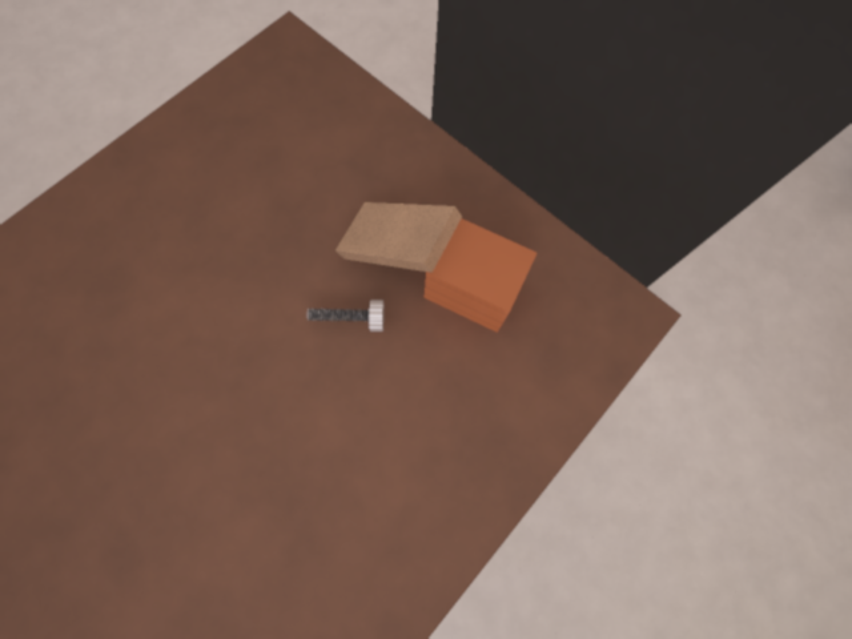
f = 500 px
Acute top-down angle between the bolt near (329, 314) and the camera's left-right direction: 0°
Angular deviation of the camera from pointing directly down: 18°
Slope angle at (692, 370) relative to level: 0°
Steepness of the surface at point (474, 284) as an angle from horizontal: 0°
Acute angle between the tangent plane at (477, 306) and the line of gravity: 0°
